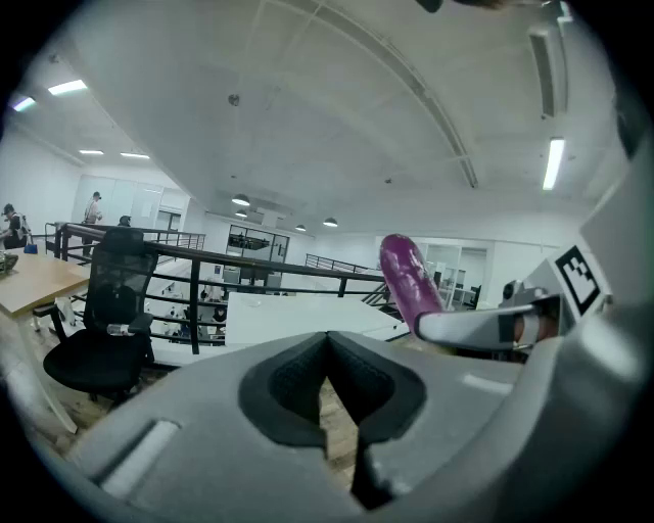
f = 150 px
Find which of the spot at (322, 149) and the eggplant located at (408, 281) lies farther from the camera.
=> The spot at (322, 149)
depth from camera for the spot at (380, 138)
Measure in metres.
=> Roughly 2.291 metres
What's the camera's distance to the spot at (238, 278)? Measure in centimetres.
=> Roughly 695.7 centimetres
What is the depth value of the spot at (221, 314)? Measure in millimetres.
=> Roughly 4448 millimetres
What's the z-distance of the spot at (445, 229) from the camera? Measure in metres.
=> Roughly 3.809 metres
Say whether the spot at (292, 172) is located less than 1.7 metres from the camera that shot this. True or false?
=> False
